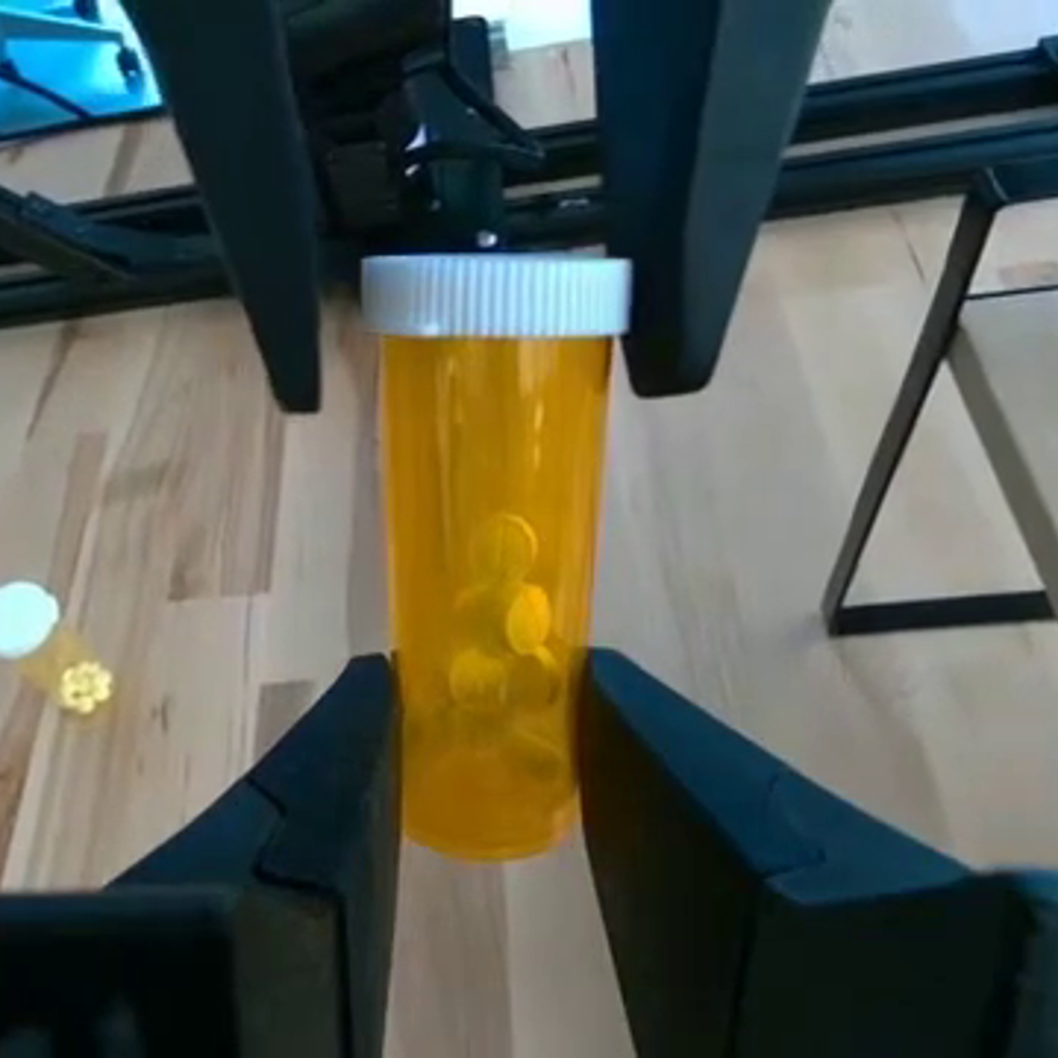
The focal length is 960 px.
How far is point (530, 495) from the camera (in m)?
0.092
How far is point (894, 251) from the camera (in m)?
0.423
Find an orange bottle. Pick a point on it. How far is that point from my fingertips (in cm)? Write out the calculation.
Where the fingertips would meet: pixel (493, 692), depth ~ 10.9 cm
Orange bottle: pixel (489, 559), depth ~ 9.3 cm
Forward = object depth - fingertip depth = 9.3 - 10.9 = -1.6 cm
Right of the fingertips ~ -0.2 cm
Down from the fingertips ~ -1.6 cm
Total distance = sqrt(forward**2 + right**2 + down**2) = sqrt((-1.6)**2 + (-0.2)**2 + (-1.6)**2) = 2.3 cm
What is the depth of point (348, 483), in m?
0.404
